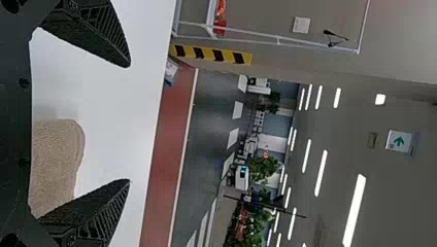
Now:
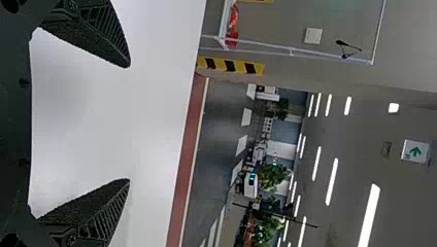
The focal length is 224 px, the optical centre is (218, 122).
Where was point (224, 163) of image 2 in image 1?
[215, 156]
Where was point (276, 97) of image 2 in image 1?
[268, 90]
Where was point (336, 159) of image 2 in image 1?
[325, 151]
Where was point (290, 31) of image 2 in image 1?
[278, 20]
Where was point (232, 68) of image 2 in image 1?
[220, 58]
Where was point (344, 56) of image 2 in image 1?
[330, 44]
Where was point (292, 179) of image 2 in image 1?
[283, 172]
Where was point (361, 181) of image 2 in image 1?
[348, 172]
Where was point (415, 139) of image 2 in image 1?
[400, 130]
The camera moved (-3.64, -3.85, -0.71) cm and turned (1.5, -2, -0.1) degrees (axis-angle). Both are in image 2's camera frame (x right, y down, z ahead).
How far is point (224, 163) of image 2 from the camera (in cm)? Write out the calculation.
In image 1: (215, 156)
Lens distortion: small
With the camera's turn undone = (215, 156) rotated by (-1.5, 2, 0.1) degrees = (223, 162)
Disparity in x = 223 - 224 = -1 px, too small to triangulate
Depth ≈ 531.7 cm
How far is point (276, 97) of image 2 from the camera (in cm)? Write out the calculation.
In image 1: (268, 90)
Lens distortion: small
With the camera's turn undone = (268, 90) rotated by (-1.5, 2, 0.1) degrees = (276, 96)
Disparity in y = 96 - 97 = -1 px, too small to triangulate
Depth ≈ 871.9 cm
